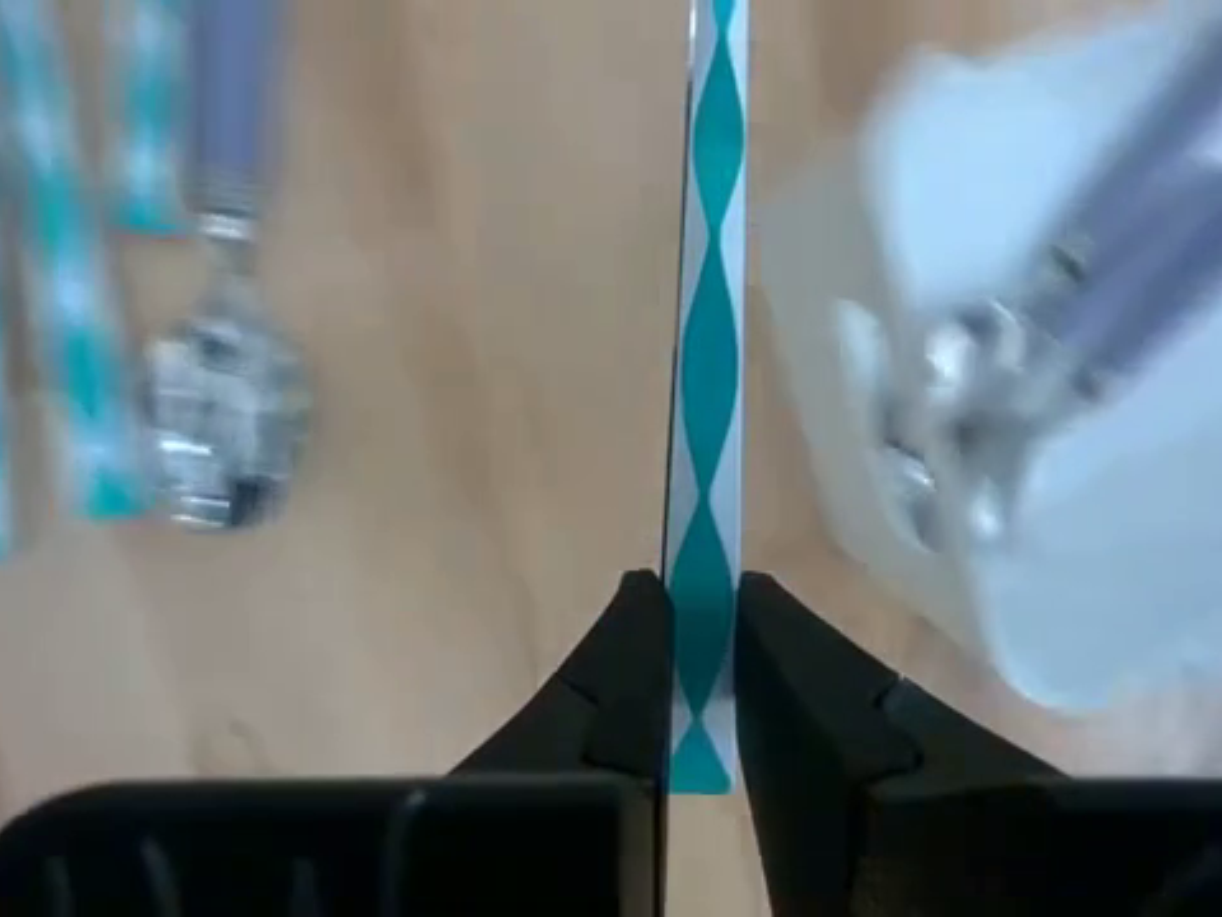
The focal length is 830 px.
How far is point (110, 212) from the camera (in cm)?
18.8
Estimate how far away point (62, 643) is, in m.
0.20
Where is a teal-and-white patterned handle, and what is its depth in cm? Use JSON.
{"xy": [70, 291], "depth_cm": 18.5}
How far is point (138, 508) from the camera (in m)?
0.20
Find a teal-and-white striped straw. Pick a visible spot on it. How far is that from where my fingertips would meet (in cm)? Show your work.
Where the fingertips would meet: pixel (716, 604), depth ≈ 10.9 cm
Teal-and-white striped straw: pixel (133, 42), depth ≈ 18.4 cm
Forward = object depth - fingertip depth = 18.4 - 10.9 = 7.5 cm
Right of the fingertips ≈ -12.4 cm
Down from the fingertips ≈ -11.3 cm
Total distance = √(forward² + right² + down²) = √(7.5² + (-12.4)² + (-11.3)²) = 18.4 cm
